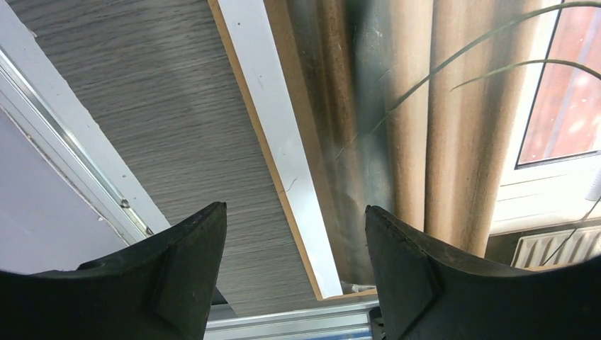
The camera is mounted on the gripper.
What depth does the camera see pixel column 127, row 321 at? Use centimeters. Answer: 6.4
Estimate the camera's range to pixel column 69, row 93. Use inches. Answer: 6.3
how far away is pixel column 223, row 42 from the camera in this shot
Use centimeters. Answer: 12.7
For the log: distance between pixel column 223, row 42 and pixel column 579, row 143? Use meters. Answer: 0.190
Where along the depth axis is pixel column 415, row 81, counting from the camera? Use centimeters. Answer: 13.9
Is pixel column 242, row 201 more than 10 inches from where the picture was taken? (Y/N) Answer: N
